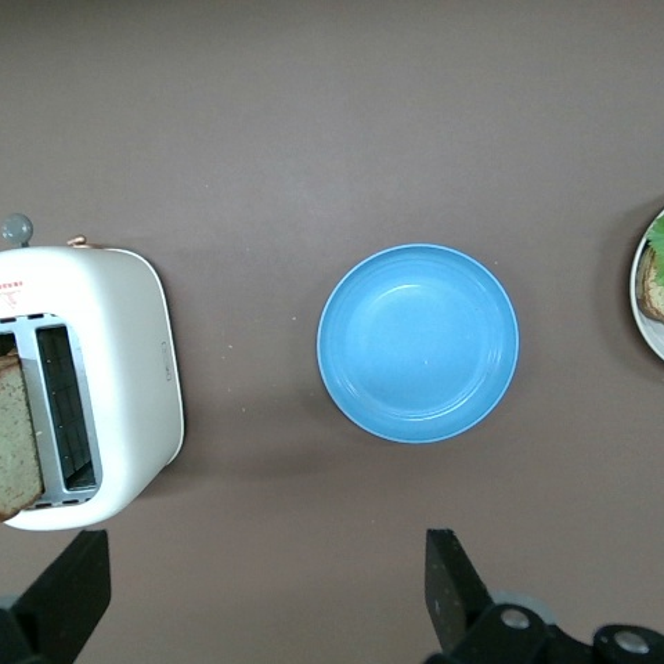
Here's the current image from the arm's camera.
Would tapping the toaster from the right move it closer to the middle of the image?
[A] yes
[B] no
B
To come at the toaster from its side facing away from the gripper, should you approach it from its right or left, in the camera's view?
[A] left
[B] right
A
